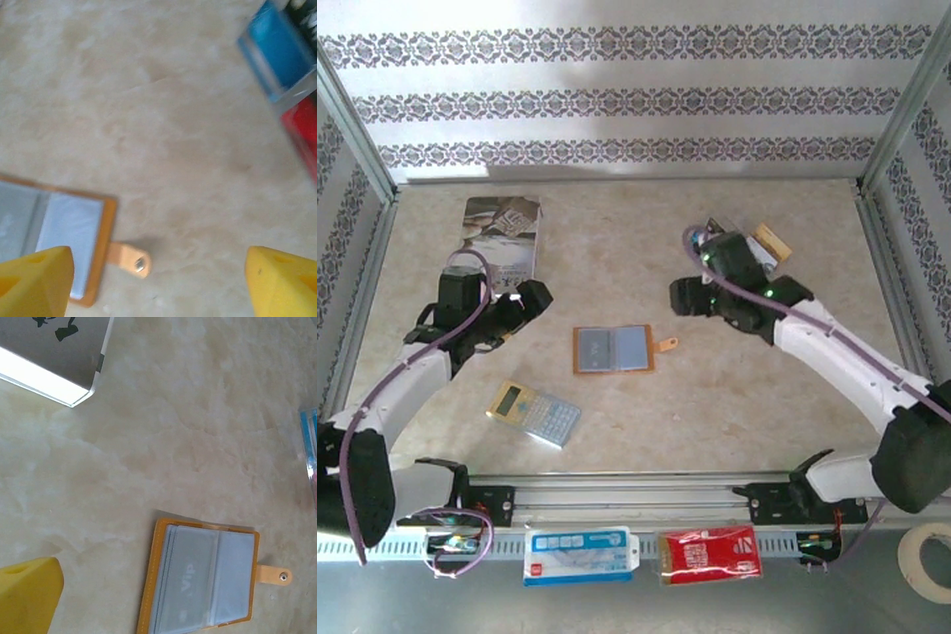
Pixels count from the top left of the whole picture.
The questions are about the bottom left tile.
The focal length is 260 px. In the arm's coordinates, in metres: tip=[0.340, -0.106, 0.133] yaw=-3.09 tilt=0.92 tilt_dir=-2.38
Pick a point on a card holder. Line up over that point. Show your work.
Card holder: at (201, 580)
Spot straight below the gripper: (68, 537)
Error right in the image ≈ 0.122 m
Error up in the image ≈ -0.051 m
Image right, in the arm's axes = (cos(yaw), sin(yaw)) = (cos(-3.09), sin(-3.09)) = (-0.999, -0.052)
Image up, in the arm's axes = (-sin(yaw), cos(yaw)) = (0.052, -0.999)
Move = error right * image right + error up * image up = 0.122 * (-0.999, -0.052) + (-0.051) * (0.052, -0.999) = (-0.125, 0.045) m
Goal = tip + move = (0.340, -0.106) + (-0.125, 0.045) = (0.215, -0.061) m
Length of the move = sqrt((-0.125)^2 + 0.045^2) = 0.133 m
Lined up to begin with (within 0.02 m)? 0.133 >= 0.02, so no
